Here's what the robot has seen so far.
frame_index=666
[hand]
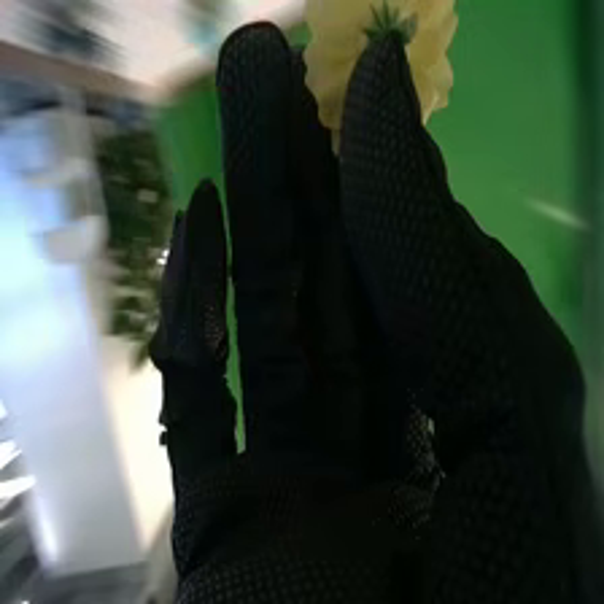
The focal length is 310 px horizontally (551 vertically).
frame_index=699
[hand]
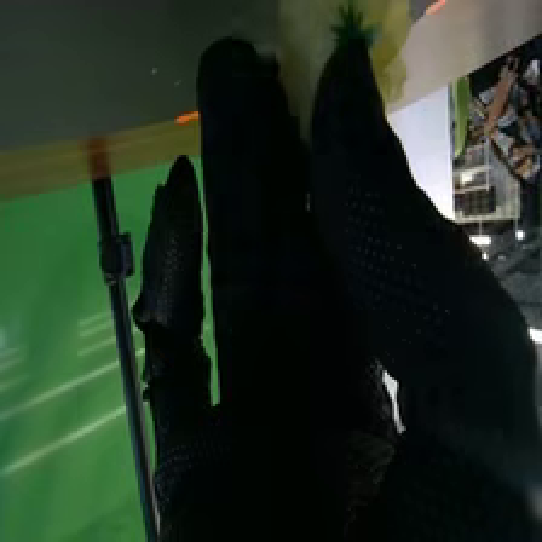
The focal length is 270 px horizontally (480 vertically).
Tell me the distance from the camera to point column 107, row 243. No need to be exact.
33 centimeters
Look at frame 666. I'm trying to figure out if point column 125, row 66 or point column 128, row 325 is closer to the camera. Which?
point column 125, row 66
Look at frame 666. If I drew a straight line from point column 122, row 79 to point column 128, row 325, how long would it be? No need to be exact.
230 centimeters
